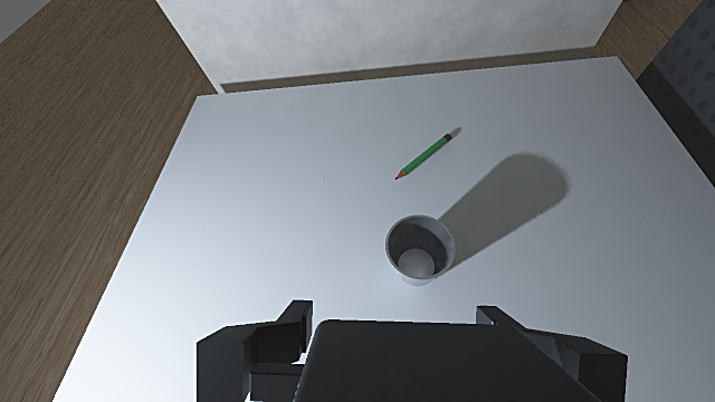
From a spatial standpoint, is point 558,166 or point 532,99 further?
point 532,99

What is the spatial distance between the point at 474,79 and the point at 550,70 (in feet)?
0.480

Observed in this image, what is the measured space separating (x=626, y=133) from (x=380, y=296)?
0.483 m

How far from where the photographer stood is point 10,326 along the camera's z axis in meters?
1.414

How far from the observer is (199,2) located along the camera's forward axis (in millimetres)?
569

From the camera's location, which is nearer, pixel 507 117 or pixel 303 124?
pixel 507 117

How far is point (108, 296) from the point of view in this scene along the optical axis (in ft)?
1.401

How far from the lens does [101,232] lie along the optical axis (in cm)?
164.3

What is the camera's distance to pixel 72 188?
1866 millimetres

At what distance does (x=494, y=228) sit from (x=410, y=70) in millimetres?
466

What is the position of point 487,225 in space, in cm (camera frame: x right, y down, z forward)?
(19.1, 3.5, 40.7)

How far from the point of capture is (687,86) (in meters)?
0.502

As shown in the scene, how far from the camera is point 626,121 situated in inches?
18.42

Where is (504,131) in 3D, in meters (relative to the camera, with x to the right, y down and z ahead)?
(0.260, -0.124, 0.490)

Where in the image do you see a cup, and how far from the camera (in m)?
(419,249), 0.397 m

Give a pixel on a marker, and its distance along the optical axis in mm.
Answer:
[423, 155], 470 mm

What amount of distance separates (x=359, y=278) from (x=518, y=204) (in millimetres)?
263

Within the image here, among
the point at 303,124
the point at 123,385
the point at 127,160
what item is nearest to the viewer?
the point at 123,385

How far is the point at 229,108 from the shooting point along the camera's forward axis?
0.621 meters
